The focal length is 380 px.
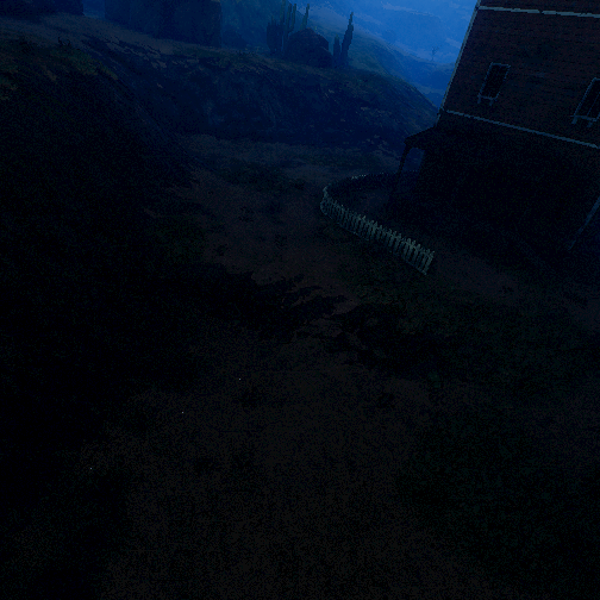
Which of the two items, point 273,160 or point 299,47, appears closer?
point 273,160

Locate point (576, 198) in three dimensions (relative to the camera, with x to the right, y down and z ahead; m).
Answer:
(11.54, -4.23, 16.85)

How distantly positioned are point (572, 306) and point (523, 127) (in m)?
8.05

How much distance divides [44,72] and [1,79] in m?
2.58

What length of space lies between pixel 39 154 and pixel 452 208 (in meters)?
17.8

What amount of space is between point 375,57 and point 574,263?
61.3 metres

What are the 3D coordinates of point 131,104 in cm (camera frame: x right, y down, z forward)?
(-847, -977, 1887)

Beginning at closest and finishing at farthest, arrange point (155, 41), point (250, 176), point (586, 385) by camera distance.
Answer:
point (586, 385)
point (250, 176)
point (155, 41)

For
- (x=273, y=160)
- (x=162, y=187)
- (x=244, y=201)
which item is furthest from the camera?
(x=273, y=160)

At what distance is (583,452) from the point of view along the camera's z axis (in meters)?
11.7

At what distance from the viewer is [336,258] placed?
15.8 meters

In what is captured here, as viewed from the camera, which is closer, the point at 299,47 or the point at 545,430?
the point at 545,430

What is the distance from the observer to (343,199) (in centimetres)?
2234

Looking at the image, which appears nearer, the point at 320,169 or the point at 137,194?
the point at 137,194

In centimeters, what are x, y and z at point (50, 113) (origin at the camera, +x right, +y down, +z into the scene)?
(-899, -668, 1337)

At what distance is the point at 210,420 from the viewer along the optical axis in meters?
10.3

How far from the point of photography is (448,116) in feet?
63.7

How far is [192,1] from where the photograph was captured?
36.0 metres

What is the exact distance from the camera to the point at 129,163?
1558 centimetres

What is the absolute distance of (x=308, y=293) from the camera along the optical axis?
1415 centimetres

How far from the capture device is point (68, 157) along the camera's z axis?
12.4 metres

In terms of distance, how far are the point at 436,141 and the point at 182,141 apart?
672 inches

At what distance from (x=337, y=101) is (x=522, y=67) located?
21.2 m
